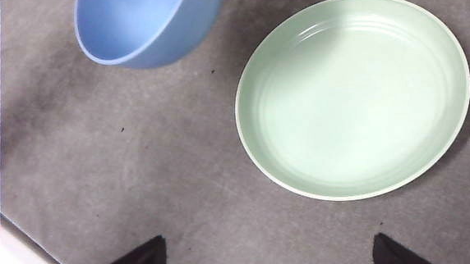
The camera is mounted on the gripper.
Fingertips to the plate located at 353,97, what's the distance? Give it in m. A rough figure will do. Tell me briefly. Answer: It measures 0.25 m.
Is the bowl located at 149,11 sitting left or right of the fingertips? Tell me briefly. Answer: For the bowl located at 149,11, it's left.
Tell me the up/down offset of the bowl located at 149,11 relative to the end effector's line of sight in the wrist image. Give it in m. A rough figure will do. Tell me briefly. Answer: Target offset 0.07 m up.
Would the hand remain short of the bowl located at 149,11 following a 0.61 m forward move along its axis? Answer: no
